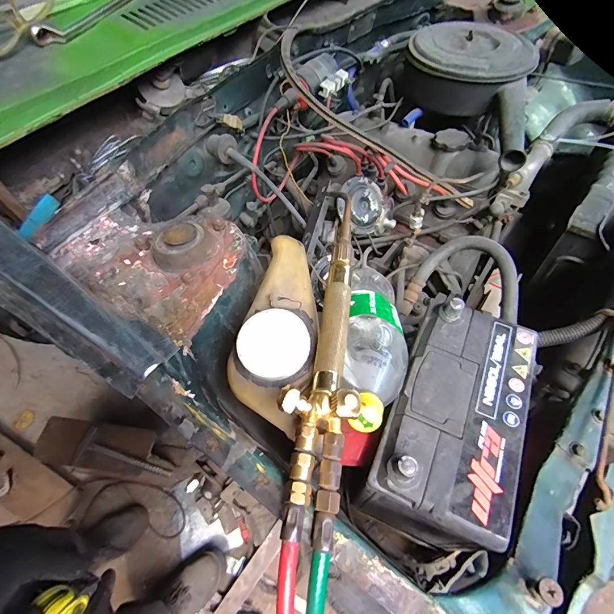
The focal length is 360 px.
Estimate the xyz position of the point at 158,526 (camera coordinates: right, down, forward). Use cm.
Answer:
(-48.1, 70.9, 115.2)

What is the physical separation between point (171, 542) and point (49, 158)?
3.720 ft

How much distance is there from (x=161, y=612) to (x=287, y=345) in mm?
920

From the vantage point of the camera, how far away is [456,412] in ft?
1.169

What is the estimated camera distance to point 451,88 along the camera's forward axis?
717 mm

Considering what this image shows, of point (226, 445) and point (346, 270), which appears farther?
point (346, 270)

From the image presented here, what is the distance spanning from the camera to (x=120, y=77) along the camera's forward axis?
53.2cm

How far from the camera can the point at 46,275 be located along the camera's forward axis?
378 millimetres

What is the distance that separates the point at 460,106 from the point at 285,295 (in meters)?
0.606

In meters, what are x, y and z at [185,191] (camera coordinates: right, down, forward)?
(-0.219, -0.209, 0.644)

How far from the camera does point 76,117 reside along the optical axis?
0.614 metres

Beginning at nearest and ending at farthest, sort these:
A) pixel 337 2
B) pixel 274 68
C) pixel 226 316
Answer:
pixel 226 316, pixel 274 68, pixel 337 2

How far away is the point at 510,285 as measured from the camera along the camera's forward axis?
54.6cm

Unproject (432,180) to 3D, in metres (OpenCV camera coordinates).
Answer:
(0.218, -0.221, 0.620)

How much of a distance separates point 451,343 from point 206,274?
288 mm

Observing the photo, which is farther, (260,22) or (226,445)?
(260,22)

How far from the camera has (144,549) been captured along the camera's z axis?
1.123 meters

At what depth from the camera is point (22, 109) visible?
0.475m

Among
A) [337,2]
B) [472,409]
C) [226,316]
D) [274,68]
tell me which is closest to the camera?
[472,409]

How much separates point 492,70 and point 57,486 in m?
1.632

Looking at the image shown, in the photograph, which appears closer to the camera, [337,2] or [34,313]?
[34,313]

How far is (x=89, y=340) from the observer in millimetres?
336

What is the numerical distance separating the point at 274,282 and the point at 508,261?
1.262ft
